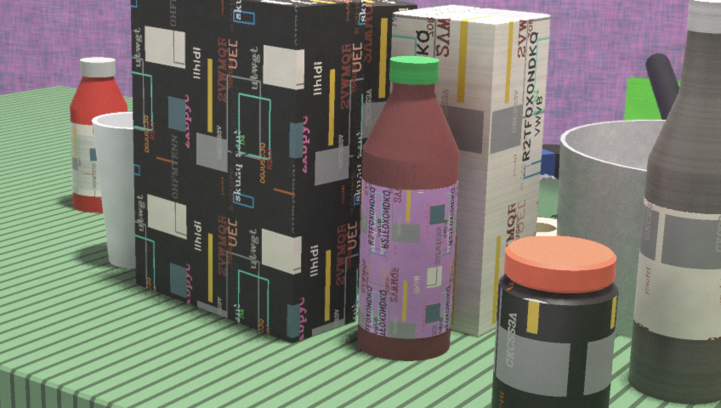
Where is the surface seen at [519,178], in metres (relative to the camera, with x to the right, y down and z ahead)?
(0.106, -0.017, 0.832)

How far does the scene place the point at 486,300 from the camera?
0.82m

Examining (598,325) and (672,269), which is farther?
(672,269)

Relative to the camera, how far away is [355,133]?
0.81m

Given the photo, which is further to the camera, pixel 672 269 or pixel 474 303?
pixel 474 303

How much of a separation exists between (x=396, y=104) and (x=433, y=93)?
0.079ft

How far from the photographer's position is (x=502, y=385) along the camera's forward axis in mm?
672

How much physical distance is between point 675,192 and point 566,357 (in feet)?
0.40

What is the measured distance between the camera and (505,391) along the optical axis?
2.199 feet

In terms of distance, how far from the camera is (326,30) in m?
0.77

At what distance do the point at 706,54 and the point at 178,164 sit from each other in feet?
1.18

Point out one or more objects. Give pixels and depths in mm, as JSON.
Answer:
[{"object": "box", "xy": [250, 158], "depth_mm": 800}, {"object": "jar", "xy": [555, 325], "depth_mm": 645}]

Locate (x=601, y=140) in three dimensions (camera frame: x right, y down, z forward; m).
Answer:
(0.185, -0.049, 0.955)

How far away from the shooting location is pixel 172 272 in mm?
877

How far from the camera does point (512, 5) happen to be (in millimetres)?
3374

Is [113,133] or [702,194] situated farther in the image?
[113,133]

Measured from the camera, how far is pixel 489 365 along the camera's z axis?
77.7 cm

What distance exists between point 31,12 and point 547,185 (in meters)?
2.73
